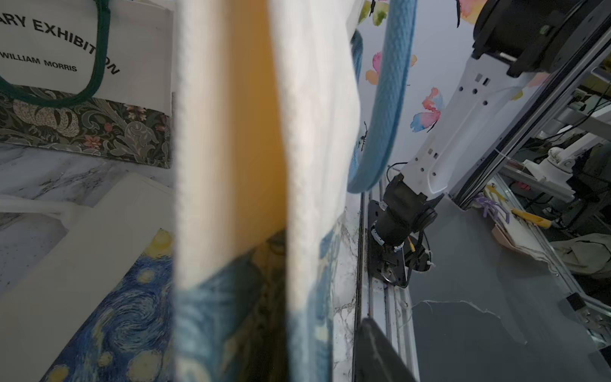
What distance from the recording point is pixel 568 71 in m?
0.52

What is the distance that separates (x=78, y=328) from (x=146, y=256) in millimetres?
96

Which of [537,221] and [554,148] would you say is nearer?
[537,221]

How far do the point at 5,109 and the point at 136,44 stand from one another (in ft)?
0.71

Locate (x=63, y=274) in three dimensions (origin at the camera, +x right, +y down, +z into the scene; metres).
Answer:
(-0.289, 0.093, 0.300)

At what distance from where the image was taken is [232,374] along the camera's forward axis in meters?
0.06

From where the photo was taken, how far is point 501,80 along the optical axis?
11.17 inches

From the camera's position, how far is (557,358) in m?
0.47

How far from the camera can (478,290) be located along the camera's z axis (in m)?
0.53

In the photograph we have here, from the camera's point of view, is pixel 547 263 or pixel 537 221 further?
pixel 537 221

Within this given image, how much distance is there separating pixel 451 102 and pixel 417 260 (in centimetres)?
27.4

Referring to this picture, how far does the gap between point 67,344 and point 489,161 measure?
2.788ft

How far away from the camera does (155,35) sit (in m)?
0.36

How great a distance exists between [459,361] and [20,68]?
2.431 ft

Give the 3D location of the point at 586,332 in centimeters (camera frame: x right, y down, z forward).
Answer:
(58.1, 27.2, 54.5)

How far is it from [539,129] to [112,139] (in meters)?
0.88

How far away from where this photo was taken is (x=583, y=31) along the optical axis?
0.799 ft

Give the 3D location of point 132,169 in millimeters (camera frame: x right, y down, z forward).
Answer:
(-305, -35, 442)

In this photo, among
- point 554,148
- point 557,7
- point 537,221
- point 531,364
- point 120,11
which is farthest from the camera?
point 554,148

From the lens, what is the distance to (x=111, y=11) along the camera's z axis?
1.066 feet

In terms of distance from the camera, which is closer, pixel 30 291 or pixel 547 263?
pixel 30 291

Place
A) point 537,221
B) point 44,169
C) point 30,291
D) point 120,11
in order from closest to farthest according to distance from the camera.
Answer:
point 30,291, point 120,11, point 44,169, point 537,221

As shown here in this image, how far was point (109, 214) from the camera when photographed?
37.1 cm
